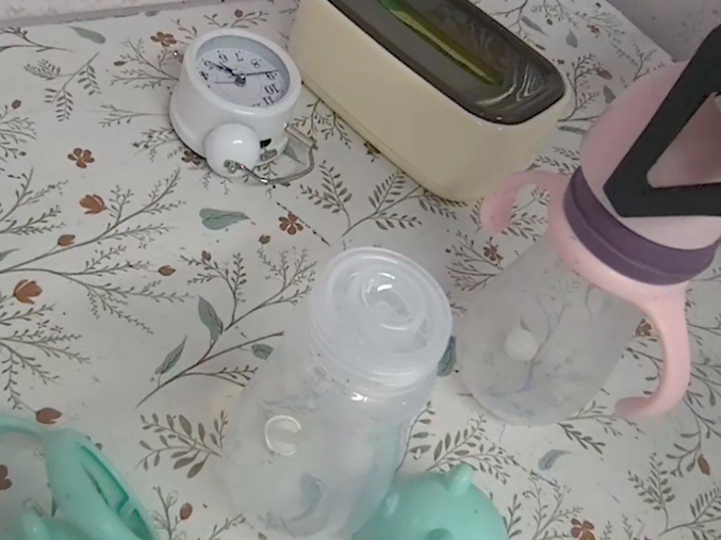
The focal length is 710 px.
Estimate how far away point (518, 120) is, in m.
0.456
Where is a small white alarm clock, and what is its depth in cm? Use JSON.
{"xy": [235, 98], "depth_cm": 46.6}
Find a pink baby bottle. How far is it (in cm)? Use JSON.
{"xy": [547, 328], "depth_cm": 36.6}
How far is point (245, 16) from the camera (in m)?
0.588
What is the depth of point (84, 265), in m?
0.407
